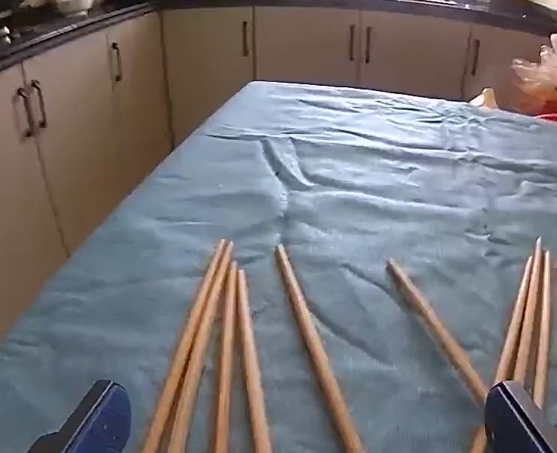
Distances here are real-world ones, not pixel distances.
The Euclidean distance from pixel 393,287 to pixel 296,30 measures 55.1 in.
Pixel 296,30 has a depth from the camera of 58.9 in.
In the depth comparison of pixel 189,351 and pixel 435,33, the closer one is pixel 189,351.
